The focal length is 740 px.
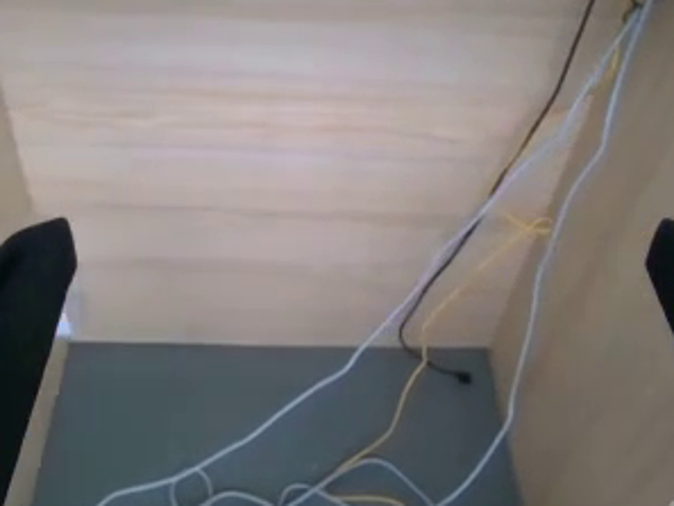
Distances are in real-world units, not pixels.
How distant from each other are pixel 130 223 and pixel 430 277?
18.44 inches

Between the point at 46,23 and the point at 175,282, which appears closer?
the point at 46,23

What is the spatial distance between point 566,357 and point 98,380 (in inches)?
29.01

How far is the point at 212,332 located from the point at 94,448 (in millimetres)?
267

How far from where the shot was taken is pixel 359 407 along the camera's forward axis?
127.2 cm

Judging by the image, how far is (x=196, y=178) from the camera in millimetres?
1056

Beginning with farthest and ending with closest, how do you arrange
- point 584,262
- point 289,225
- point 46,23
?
point 289,225, point 584,262, point 46,23

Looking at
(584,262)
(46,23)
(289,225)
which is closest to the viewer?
(46,23)

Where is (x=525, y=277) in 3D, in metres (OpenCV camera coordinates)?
(0.293, 0.040, 1.202)

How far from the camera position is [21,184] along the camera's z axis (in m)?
1.022

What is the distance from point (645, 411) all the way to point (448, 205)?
1.300 feet

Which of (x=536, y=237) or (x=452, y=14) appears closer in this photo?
(x=452, y=14)

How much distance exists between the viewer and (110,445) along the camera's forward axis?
1.186 m

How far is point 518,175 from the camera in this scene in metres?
1.071

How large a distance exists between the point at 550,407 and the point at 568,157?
1.161 feet

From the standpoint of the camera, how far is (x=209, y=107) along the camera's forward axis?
38.35 inches

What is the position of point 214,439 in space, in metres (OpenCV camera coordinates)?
(-0.193, 0.297, 1.213)

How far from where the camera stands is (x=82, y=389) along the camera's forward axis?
1.244 metres

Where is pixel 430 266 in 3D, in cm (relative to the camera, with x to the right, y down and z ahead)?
(14.7, 2.3, 121.1)

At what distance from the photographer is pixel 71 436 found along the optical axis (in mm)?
1189

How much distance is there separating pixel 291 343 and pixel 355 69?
21.85 inches

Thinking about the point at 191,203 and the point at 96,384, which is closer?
the point at 191,203

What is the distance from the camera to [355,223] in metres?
1.135
